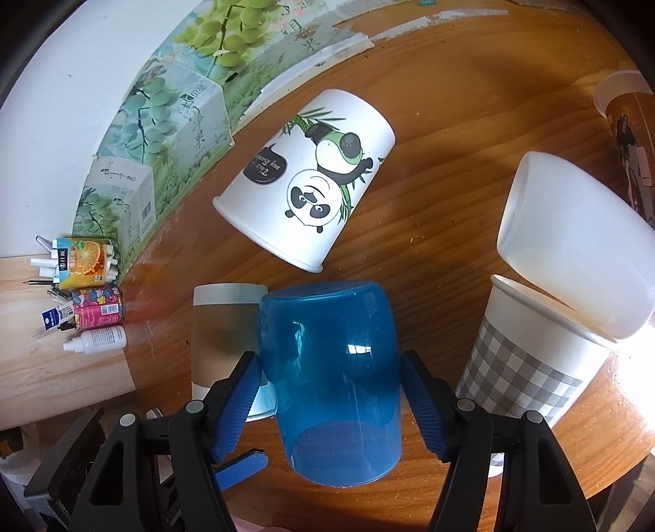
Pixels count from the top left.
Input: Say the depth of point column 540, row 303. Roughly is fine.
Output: I'd say 63mm.
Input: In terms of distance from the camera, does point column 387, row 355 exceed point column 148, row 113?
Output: no
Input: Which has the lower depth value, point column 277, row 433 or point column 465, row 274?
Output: Point column 465, row 274 is in front.
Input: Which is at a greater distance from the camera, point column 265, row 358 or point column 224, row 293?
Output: Point column 224, row 293 is more distant.
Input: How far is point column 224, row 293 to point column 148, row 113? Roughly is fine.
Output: I get 257mm.
